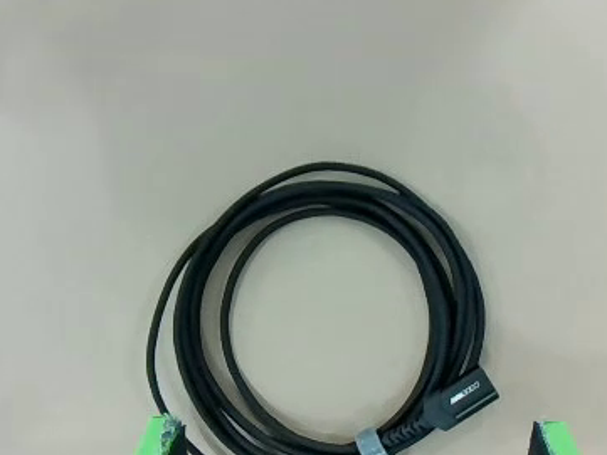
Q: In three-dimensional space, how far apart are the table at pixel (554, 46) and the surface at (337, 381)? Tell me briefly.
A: Somewhere around 0.203m.
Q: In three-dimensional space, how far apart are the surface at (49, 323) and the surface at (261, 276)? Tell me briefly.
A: Somewhere around 0.134m.
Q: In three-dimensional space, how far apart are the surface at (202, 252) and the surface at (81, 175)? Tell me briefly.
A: Somewhere around 0.098m.
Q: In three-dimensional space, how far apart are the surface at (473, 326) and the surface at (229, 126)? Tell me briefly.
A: Somewhere around 0.162m.
